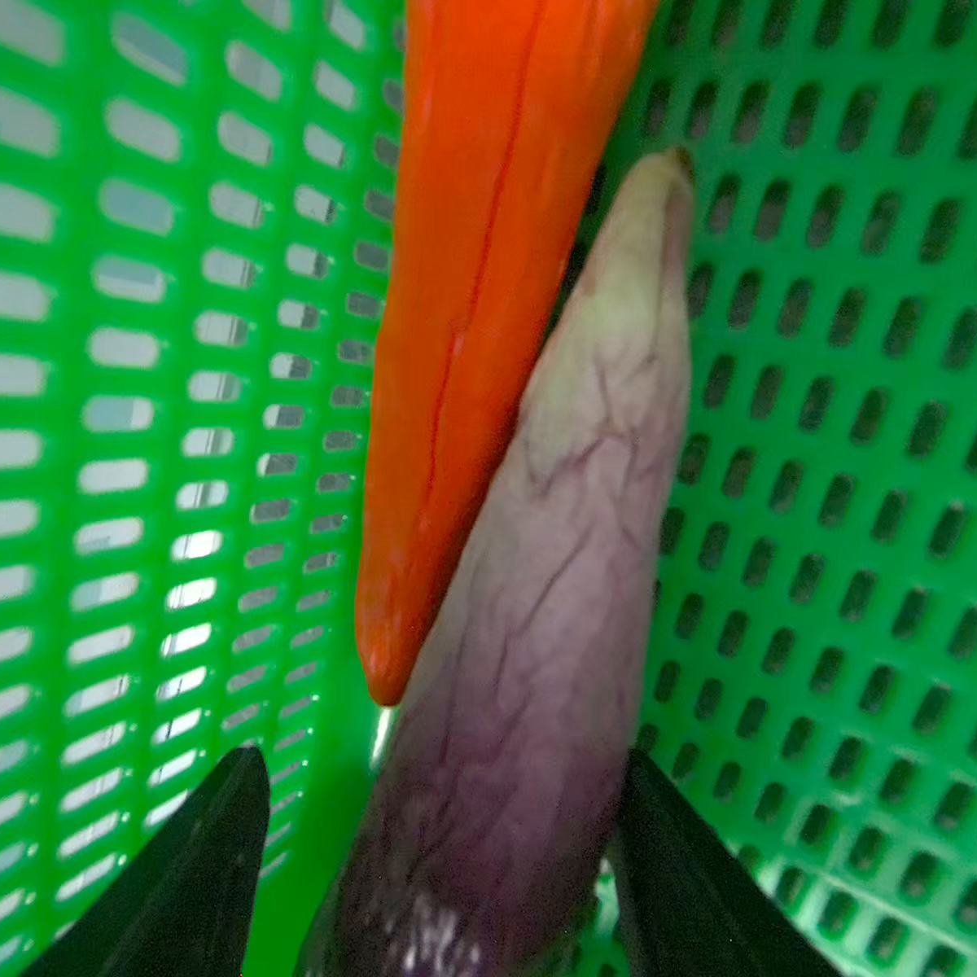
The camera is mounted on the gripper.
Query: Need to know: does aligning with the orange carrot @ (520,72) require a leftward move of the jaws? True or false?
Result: false
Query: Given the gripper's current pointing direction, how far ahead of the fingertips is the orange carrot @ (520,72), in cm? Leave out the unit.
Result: 2.2
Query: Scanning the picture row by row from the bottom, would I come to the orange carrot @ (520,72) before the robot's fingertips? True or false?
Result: false
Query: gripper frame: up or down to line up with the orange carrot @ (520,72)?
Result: up
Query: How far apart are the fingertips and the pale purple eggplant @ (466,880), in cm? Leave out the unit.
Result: 2.6
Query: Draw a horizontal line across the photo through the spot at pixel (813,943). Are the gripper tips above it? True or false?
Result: true
